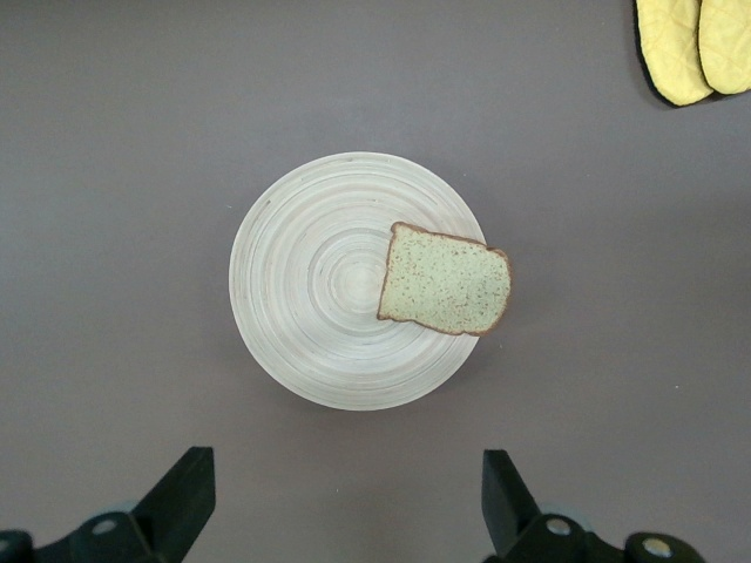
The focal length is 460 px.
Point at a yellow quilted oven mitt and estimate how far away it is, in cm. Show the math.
Pixel: (669, 22)
Edge pixels: (643, 55), (698, 47)
Size in the image = sqrt((698 - 643)^2 + (55 - 47)^2) = 56 px
True size: about 6.3 cm
Distance from the camera = focal length * true size / size in the image = 460 * 6.3 / 56 = 51.8 cm
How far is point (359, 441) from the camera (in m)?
0.59
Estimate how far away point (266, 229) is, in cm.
52.0
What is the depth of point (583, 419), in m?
0.58
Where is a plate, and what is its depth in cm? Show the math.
Pixel: (311, 241)
Edge pixels: (345, 408), (363, 153)
Size in the image = sqrt((363 - 345)^2 + (408 - 153)^2) = 256 px
True size: about 30.2 cm
Distance from the camera = focal length * true size / size in the image = 460 * 30.2 / 256 = 54.3 cm
